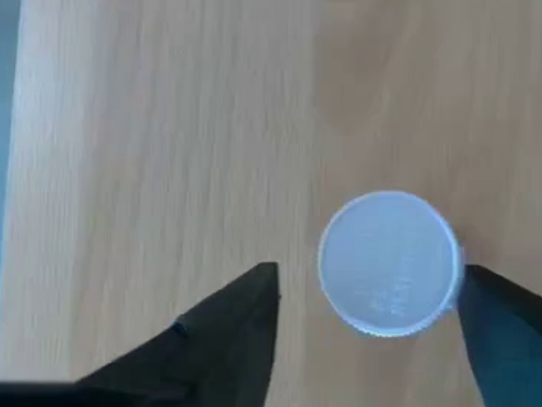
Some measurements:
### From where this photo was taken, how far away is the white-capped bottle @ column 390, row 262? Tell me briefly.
The range from the camera to the white-capped bottle @ column 390, row 262 is 3.4 inches.

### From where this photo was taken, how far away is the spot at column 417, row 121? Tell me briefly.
The range from the camera to the spot at column 417, row 121 is 5.7 inches.

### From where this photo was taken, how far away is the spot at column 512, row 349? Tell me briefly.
The range from the camera to the spot at column 512, row 349 is 3.0 inches.

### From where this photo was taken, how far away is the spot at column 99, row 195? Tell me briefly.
The range from the camera to the spot at column 99, row 195 is 7.1 inches.

